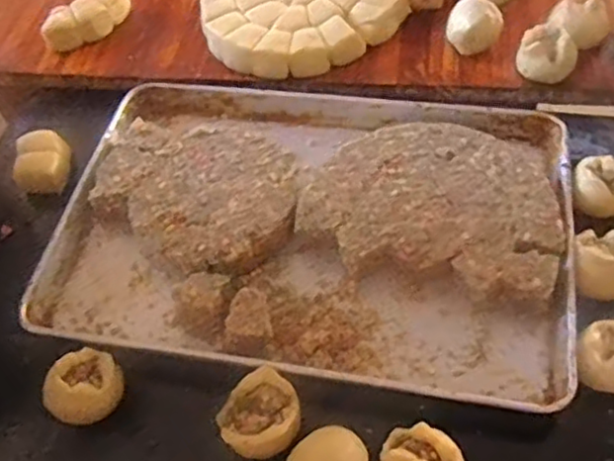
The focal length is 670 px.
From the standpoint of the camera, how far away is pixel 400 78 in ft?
3.104

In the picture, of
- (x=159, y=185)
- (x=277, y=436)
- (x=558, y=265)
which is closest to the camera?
(x=277, y=436)

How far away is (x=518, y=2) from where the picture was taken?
98.4 cm

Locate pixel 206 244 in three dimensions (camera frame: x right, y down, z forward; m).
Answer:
(-0.118, 0.017, 0.783)

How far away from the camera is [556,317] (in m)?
0.731

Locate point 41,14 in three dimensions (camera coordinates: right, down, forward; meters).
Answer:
(-0.423, -0.343, 1.067)

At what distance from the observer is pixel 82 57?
1.034 meters

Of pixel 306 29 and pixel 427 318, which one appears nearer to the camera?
pixel 427 318

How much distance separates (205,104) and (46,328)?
38.1cm

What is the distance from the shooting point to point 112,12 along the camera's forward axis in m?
1.058

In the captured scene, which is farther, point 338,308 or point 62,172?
point 62,172

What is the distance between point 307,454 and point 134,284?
32.3 cm

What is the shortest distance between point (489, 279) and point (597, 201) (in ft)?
0.607

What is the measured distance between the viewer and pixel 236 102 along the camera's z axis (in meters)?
0.951

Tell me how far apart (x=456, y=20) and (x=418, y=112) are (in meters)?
0.146

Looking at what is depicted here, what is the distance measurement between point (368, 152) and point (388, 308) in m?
0.196

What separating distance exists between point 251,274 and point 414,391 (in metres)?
0.245

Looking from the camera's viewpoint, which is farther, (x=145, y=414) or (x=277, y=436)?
(x=145, y=414)

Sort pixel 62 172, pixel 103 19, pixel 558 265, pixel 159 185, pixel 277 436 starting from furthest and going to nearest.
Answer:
pixel 103 19, pixel 62 172, pixel 159 185, pixel 558 265, pixel 277 436

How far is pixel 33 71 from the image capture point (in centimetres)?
101.3

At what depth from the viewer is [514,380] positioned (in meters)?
0.699

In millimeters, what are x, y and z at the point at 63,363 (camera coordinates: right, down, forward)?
(-257, 141, 710)

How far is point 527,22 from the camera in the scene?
38.82 inches
